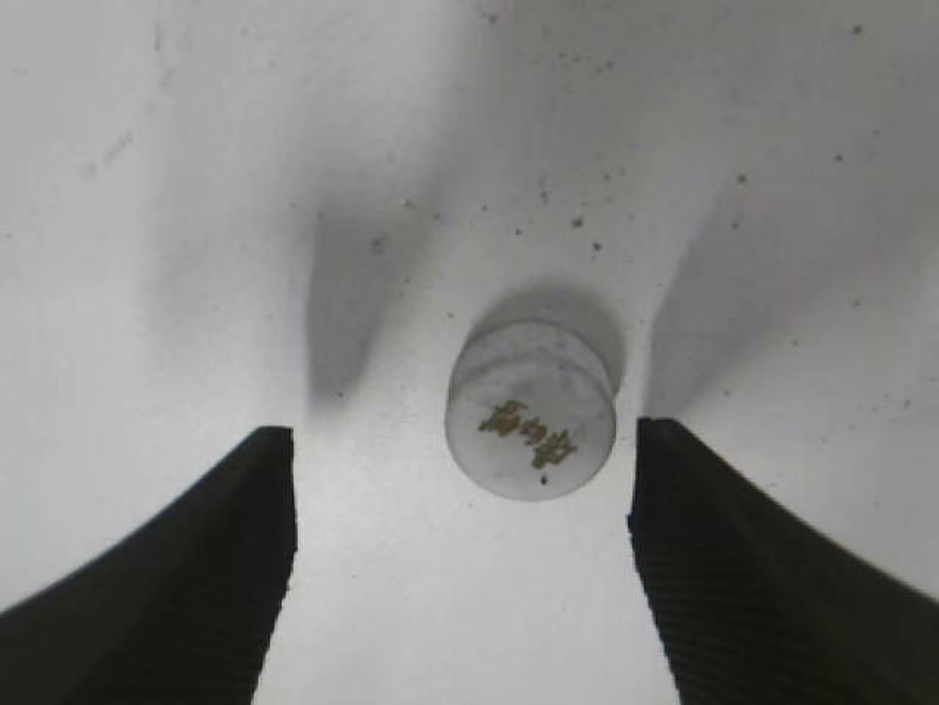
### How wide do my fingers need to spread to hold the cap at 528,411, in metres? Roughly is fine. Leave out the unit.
0.03

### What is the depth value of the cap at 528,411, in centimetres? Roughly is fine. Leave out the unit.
11

